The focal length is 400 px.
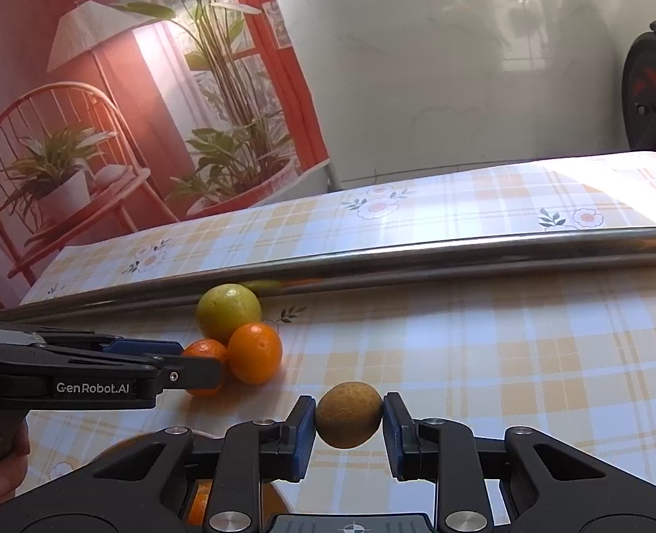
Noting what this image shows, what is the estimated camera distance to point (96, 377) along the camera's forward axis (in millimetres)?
143

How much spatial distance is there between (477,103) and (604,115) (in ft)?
1.48

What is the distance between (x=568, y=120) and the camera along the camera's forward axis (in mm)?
1105

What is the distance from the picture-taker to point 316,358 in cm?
25.0

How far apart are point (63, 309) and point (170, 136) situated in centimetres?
64.9

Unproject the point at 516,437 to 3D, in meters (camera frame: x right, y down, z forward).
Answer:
(0.043, 0.038, 0.079)

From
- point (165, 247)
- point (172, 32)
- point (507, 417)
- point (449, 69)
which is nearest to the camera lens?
point (507, 417)

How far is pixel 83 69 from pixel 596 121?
1492mm

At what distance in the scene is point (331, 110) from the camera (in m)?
1.27

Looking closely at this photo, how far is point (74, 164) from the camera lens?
0.80 m

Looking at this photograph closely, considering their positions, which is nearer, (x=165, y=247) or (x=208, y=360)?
(x=208, y=360)

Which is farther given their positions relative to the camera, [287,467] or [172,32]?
[172,32]

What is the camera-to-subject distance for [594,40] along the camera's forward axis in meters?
0.90

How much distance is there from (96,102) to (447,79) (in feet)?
3.27

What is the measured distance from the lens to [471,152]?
1.28 metres

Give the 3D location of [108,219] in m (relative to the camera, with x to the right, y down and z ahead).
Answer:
(-0.547, -0.129, 0.894)

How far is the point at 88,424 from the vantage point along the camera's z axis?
0.27 m
